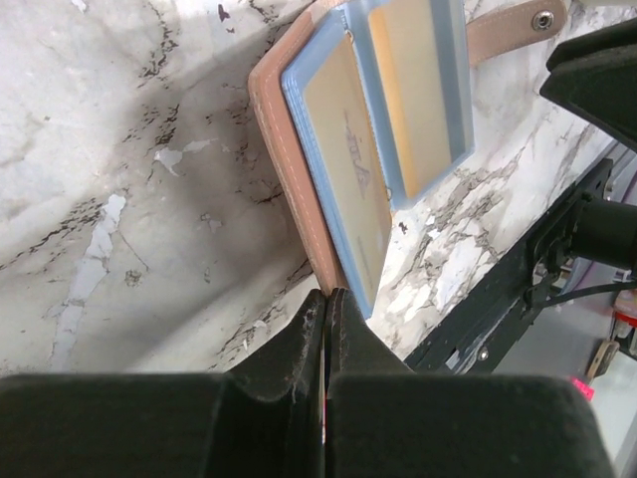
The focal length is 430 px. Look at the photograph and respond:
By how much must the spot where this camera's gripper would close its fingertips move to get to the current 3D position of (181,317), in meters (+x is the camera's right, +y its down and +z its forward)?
(-0.052, 0.006, 0.003)

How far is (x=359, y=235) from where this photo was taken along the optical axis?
0.15 metres

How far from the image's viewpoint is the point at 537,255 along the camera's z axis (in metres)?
0.37

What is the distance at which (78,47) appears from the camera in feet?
0.36

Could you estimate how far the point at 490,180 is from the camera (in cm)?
28.1

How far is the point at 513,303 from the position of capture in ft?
1.23

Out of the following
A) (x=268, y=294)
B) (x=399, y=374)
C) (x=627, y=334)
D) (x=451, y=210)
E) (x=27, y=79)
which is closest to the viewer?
(x=399, y=374)

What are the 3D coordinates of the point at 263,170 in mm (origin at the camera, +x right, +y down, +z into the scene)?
(-19, -25, 158)

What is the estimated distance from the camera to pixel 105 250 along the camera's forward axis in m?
0.13

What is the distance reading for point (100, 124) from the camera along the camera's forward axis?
11.9 cm

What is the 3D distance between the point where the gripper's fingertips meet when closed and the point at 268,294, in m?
0.04

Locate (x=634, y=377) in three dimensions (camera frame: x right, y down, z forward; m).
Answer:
(1.791, 0.787, 2.270)

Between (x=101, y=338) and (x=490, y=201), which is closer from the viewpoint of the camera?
(x=101, y=338)

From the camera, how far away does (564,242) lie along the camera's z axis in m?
0.40

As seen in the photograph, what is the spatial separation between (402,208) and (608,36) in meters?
0.12

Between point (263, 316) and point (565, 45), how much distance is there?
7.23 inches

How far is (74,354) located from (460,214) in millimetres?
216

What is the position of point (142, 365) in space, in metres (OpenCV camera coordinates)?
(-0.057, 0.042, 0.146)

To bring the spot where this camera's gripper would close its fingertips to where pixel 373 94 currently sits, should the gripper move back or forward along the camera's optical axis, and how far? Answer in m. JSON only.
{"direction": "forward", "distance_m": 0.020}

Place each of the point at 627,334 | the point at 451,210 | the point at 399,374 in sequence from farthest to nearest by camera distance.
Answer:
the point at 627,334
the point at 451,210
the point at 399,374

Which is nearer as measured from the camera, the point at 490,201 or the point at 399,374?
the point at 399,374

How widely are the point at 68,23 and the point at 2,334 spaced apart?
3.16 inches

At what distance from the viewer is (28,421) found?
0.03 meters

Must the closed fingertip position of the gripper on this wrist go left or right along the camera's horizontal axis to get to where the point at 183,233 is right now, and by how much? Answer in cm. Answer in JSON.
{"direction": "left", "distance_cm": 4.9}

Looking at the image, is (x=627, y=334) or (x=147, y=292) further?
(x=627, y=334)

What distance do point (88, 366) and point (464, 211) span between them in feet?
0.71
